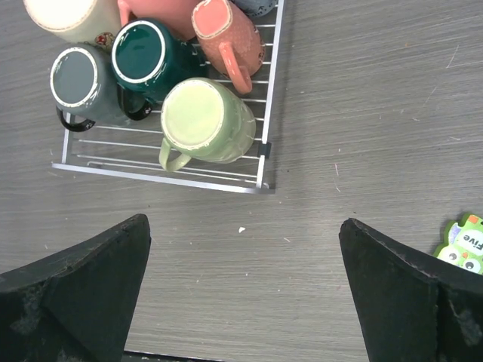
Q1. To place a caption next to the grey cup @ (90, 97) outside the gap between the grey cup @ (90, 97) and the gripper, should it sit to the left or right of the grey cup @ (90, 97)?
A1. left

Q2. Would the rack @ (111, 151) be cut away before the middle if you cropped the photo bit by bit from its right side?
A2. no

Q3. To start with the leftmost of the two items in the image, which should the arm pick up, the pale green cup @ (208, 124) or the grey cup @ (90, 97)?
A3. the grey cup

